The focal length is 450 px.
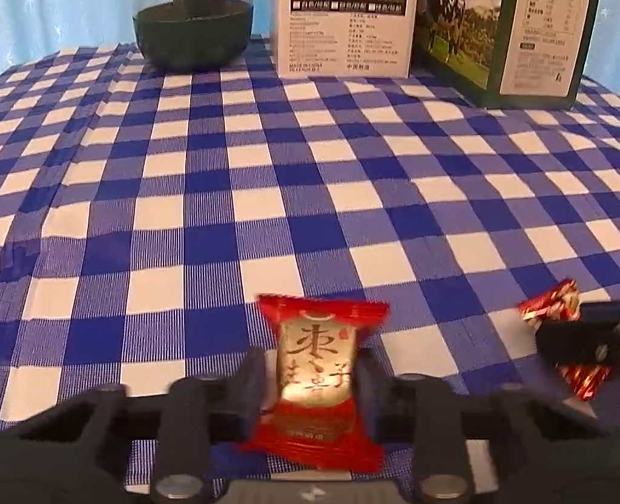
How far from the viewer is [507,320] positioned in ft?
0.655

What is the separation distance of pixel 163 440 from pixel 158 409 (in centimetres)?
1.8

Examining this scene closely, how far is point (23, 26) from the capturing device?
2.108 ft

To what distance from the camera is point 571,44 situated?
1.135 ft

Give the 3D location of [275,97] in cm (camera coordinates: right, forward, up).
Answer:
(-2.9, 36.6, 13.0)

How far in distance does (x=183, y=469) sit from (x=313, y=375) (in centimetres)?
7.7

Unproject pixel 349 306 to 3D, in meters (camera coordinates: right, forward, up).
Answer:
(0.014, 0.155, -0.019)

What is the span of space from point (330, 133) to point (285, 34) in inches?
5.29

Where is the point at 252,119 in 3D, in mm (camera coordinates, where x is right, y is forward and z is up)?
(-44, 334, 101)

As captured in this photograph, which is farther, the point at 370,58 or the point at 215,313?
the point at 370,58

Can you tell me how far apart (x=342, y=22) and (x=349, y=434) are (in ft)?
1.196

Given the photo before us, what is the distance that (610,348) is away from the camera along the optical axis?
13.1cm

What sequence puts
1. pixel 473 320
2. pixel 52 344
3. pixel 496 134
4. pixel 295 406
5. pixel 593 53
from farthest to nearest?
pixel 593 53 > pixel 496 134 > pixel 473 320 > pixel 52 344 > pixel 295 406

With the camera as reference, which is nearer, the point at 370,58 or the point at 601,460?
the point at 601,460

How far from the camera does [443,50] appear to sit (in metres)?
0.408

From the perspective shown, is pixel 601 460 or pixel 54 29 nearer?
pixel 601 460

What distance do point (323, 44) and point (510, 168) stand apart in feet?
0.689

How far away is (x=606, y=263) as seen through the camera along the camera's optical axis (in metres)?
0.231

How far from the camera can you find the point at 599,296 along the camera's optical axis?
0.211 m

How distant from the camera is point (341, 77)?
0.411m

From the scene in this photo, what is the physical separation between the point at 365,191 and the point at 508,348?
12.6 centimetres

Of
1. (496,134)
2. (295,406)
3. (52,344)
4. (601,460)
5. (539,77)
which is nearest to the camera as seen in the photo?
(601,460)

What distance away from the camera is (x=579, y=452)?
2.42 inches
